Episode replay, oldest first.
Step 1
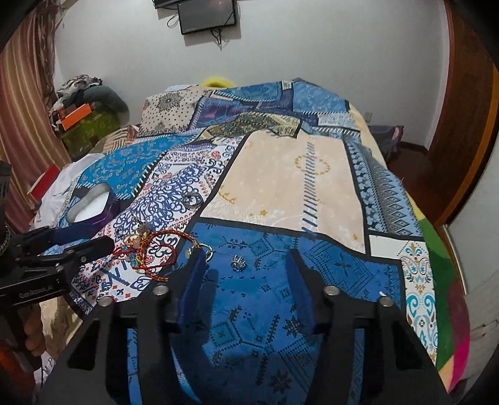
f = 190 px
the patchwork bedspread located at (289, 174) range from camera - 0.242 meters
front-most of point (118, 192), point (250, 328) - Point (250, 328)
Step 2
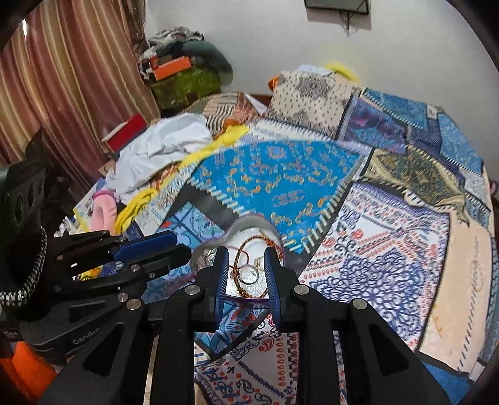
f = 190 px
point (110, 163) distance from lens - 1.030 meters
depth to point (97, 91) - 1.054 meters
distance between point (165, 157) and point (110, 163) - 0.741 meters
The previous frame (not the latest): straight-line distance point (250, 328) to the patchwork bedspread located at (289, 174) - 0.193 meters
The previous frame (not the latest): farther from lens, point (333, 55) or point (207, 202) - Point (333, 55)
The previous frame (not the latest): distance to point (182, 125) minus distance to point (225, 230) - 0.394 meters
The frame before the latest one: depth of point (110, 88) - 1.212 meters
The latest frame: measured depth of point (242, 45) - 1.114 meters
